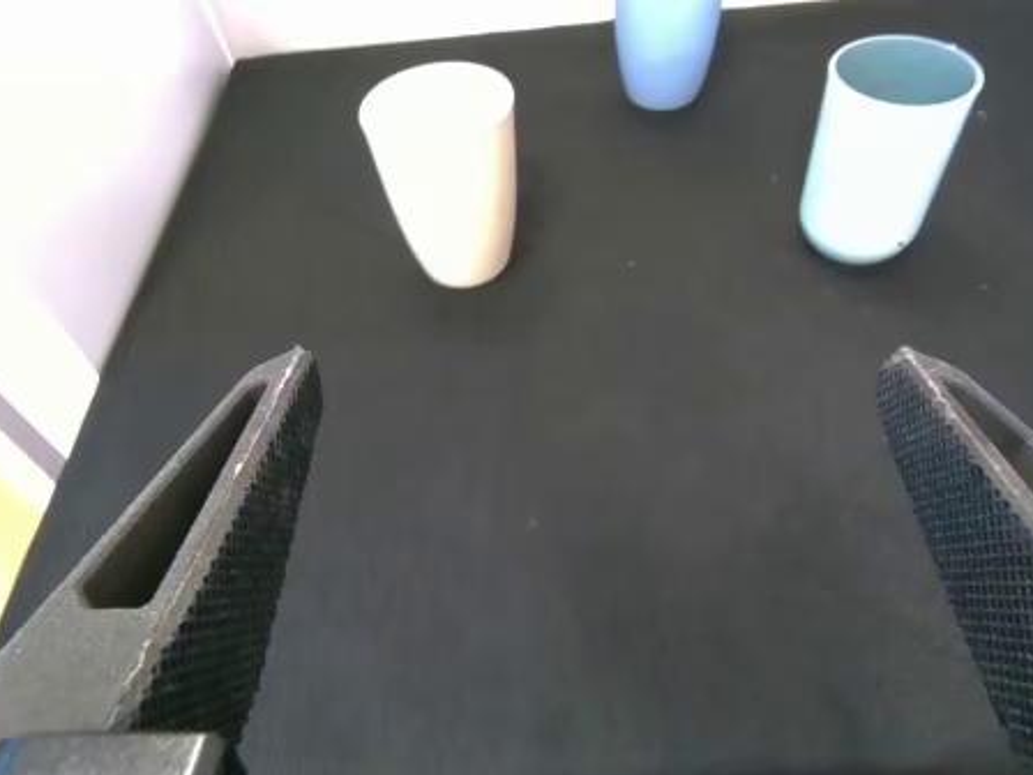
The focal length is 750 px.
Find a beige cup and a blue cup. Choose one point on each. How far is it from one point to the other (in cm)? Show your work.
Beige cup: pixel (441, 171), depth ≈ 36.8 cm
Blue cup: pixel (665, 49), depth ≈ 49.7 cm
Offset in the image plane ≈ 18.3 cm
Depth offset = 49.7 − 36.8 = 12.9 cm
Total distance = √(offset in the image plane² + depth offset²) = √(18.3² + 12.9²) = 22.4 cm
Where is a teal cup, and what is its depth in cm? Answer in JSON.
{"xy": [884, 146], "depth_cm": 36.4}
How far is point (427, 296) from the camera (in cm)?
44.3
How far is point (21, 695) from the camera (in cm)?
7.0
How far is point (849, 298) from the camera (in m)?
0.41
